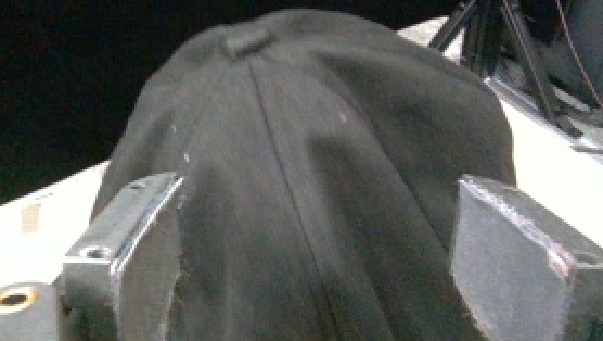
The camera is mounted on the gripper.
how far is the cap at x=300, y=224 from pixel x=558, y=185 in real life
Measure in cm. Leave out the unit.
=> 39.0
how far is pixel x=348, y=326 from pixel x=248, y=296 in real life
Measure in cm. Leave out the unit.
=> 3.7
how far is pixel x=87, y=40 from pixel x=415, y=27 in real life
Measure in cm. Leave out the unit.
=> 104.0
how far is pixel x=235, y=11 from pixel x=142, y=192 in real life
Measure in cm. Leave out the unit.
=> 116.4
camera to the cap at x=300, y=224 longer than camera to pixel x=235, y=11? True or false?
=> False
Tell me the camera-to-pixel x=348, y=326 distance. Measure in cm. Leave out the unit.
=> 17.0
